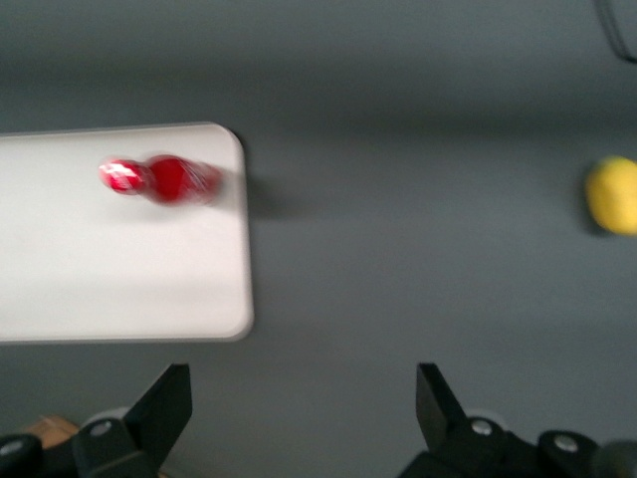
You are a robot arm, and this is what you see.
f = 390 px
Q1. Give me the direct distance from the spot at 52,371 to the tray @ 118,269. Use a full sentence.
A1. The direct distance between the spot at 52,371 and the tray @ 118,269 works out to 17.2 centimeters.

Q2. For this image, determine the depth of the spot at 173,408. Use a full sentence.
A2. The camera sees the spot at 173,408 at a depth of 12.5 centimeters.

Q3. The tray @ 118,269 — depth? Use a full sentence.
A3. Measured from the camera, the tray @ 118,269 is 49.3 centimeters away.

Q4. Estimate the camera's range to the spot at 348,275. Use a full sentence.
A4. The camera is separated from the spot at 348,275 by 47.9 centimeters.

Q5. How much distance lies between the spot at 184,99 and the spot at 348,275, point to point? Use a full sentence.
A5. The actual distance between the spot at 184,99 and the spot at 348,275 is close to 29.8 centimeters.

Q6. what is distance between the spot at 173,408 and the spot at 150,431
Use a full sentence.
A6. The distance separating the spot at 173,408 and the spot at 150,431 is roughly 1.5 centimeters.

Q7. distance camera the spot at 52,371
Use a full sentence.
A7. The camera depth at the spot at 52,371 is 51.0 centimeters.

